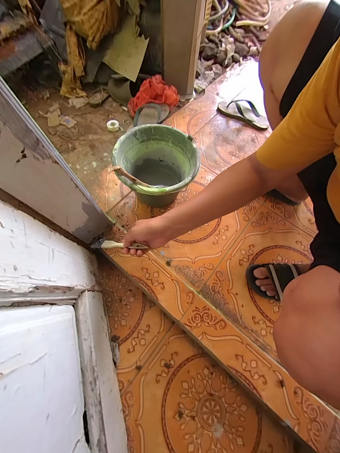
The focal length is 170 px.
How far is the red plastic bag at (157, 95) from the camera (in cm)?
77.7
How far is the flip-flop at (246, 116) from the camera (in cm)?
79.2
